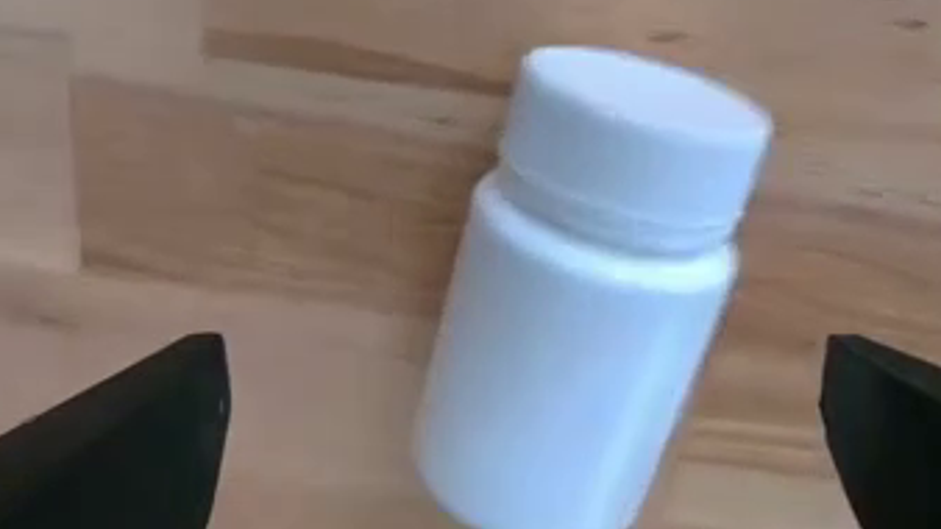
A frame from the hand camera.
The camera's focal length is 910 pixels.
**Question:** Moving 40 mm along the pointing direction, do the gripper's fingertips overshoot the white bottle near (594, 263)?
**Answer:** yep

**Question:** The white cap near (633, 146) stays where it is. Does the white bottle near (594, 263) need to move up or down in the image to get there?
**Answer:** up

**Question:** is the white cap near (633, 146) on the left or right of the robot's hand in this shot?
**Answer:** right

